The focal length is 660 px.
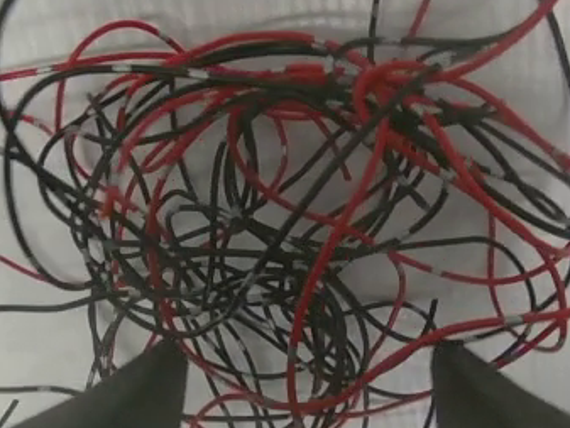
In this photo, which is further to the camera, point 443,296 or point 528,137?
point 443,296

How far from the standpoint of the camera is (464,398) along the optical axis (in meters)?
0.12

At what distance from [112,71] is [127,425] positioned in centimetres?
9.7

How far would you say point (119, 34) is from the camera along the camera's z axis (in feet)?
0.56

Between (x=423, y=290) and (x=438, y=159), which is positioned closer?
(x=438, y=159)

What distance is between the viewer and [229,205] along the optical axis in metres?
0.17

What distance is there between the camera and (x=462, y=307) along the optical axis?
17.3 centimetres

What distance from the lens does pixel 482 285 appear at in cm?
17.0

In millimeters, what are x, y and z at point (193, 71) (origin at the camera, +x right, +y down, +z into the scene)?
(-21, -33, 160)

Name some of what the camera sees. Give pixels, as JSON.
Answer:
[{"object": "cables", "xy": [274, 190]}]

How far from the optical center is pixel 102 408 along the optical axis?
0.10 m

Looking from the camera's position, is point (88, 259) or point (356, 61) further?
point (88, 259)

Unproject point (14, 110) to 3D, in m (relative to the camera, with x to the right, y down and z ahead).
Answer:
(-0.072, -0.027, 0.183)

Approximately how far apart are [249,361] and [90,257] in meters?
0.05

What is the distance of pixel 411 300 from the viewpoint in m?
0.18

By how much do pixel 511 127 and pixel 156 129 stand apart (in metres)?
0.09

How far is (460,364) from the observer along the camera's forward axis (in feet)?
0.41

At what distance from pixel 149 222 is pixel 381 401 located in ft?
0.28
